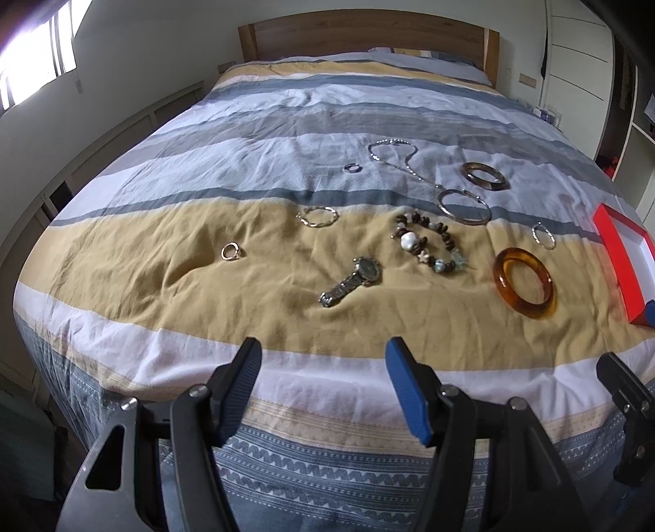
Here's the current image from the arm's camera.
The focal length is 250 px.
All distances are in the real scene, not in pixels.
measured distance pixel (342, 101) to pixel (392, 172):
434 mm.
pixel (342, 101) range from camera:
567 mm.
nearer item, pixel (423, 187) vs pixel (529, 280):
Pixel (529, 280).
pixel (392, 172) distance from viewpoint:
302 mm.
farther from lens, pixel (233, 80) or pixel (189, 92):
Pixel (189, 92).
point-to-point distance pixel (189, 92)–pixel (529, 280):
2267 mm.
